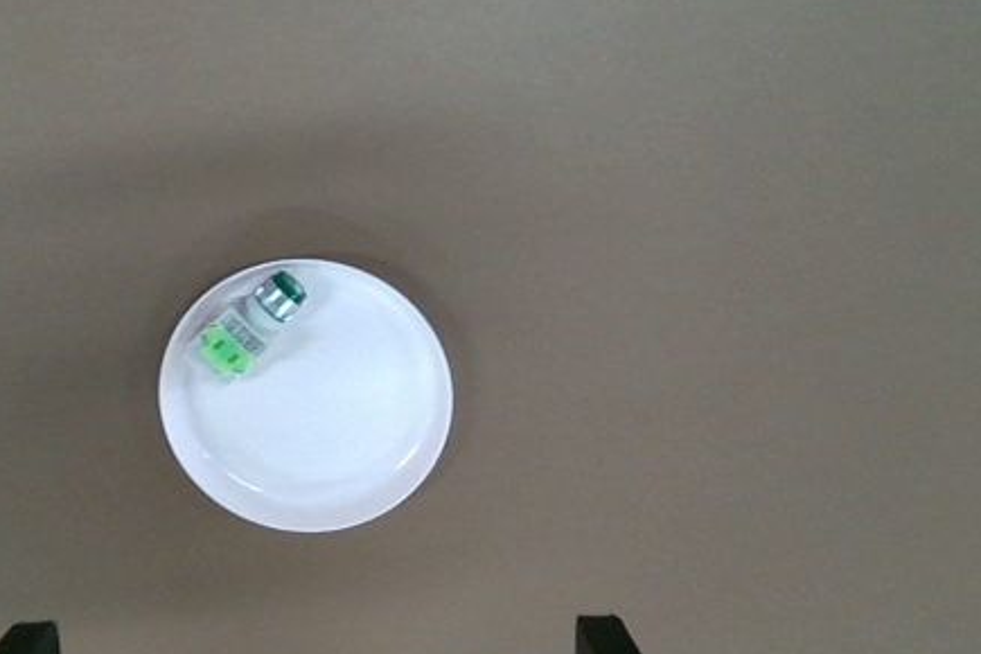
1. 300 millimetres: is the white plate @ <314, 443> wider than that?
No
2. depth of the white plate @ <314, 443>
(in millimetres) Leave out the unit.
573
